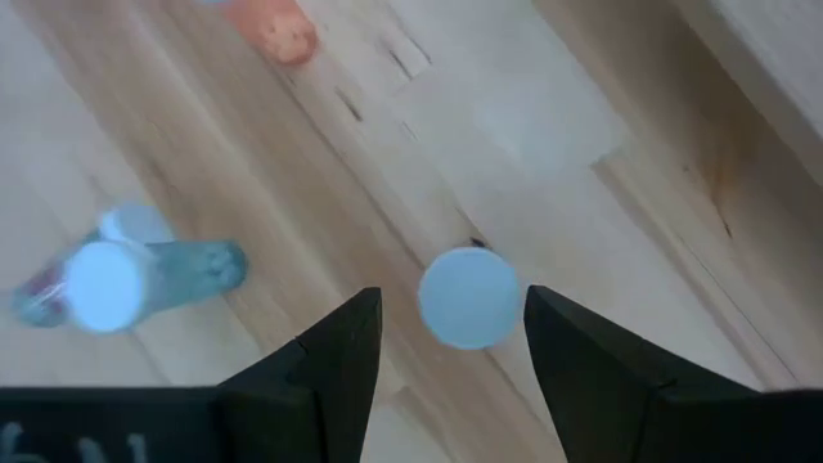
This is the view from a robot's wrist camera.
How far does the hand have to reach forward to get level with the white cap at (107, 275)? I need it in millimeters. 10 mm forward.
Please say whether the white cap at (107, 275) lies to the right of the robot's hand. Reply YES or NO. NO
